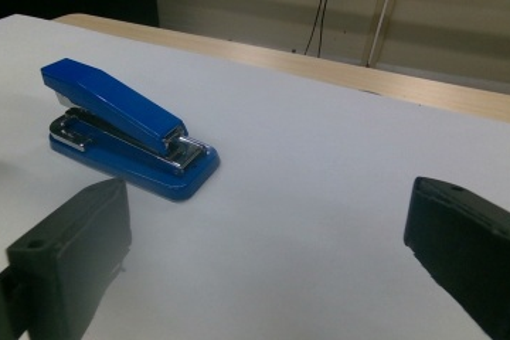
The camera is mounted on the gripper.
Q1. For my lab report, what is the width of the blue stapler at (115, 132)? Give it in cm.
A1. 5.8

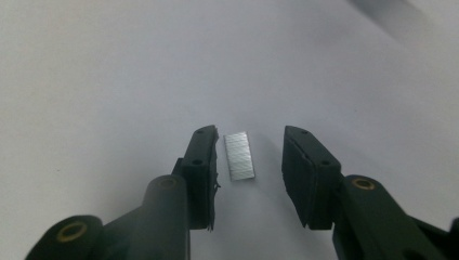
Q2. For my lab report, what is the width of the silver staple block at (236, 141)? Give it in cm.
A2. 1.2

